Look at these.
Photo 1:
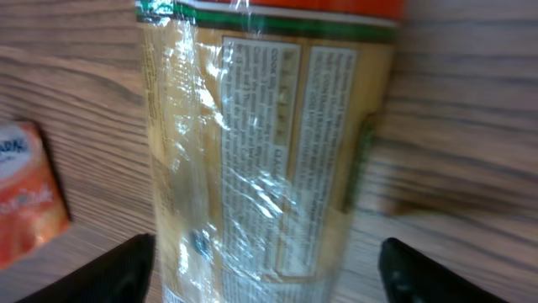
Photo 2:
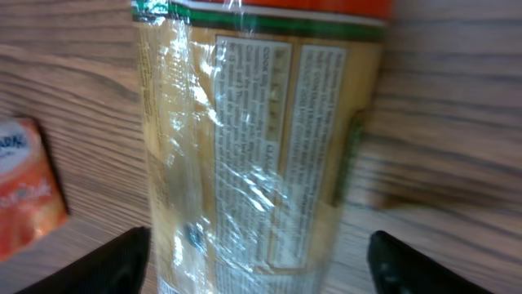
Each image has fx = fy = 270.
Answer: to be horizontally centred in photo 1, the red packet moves right.
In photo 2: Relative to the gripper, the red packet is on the left.
